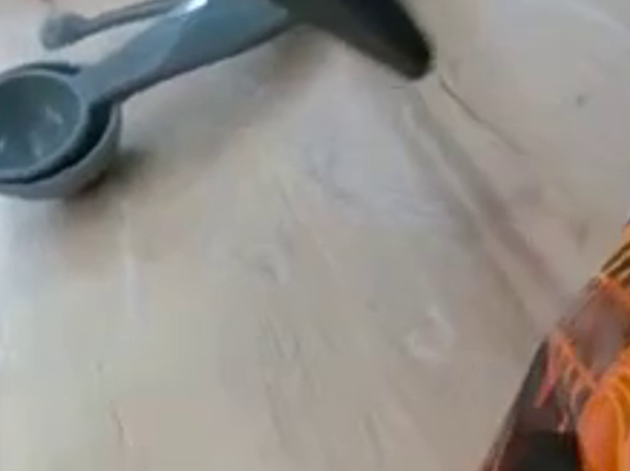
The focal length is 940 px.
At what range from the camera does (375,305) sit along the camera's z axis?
0.203 metres

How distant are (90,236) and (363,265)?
0.091m

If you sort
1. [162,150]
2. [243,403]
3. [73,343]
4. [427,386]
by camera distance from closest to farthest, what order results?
[427,386] → [243,403] → [73,343] → [162,150]

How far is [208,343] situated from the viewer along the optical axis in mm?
221

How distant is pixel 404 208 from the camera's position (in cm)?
22.1

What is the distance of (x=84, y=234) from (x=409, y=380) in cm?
12.4

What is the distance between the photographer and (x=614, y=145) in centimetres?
20.2

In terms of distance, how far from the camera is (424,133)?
236mm

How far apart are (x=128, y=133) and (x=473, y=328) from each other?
0.153 m

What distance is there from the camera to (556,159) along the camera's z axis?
207 millimetres

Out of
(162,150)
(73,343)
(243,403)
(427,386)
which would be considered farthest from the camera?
(162,150)

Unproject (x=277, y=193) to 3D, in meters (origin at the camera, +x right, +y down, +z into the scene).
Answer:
(-0.008, -0.010, 0.247)

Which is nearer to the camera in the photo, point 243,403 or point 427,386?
point 427,386

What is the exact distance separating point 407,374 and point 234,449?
0.127ft

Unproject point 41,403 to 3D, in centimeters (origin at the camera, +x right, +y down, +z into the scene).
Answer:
(-6.2, 4.0, 23.4)

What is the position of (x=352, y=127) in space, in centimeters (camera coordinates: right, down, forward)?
(1.1, -2.8, 25.2)

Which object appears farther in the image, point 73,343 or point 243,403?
point 73,343

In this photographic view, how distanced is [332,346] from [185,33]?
0.124 m

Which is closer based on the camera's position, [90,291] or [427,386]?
[427,386]

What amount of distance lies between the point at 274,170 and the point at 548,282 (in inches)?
3.67

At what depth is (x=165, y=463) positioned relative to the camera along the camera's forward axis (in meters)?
0.202

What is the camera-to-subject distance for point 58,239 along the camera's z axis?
0.279 m

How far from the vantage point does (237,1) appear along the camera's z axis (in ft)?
0.961
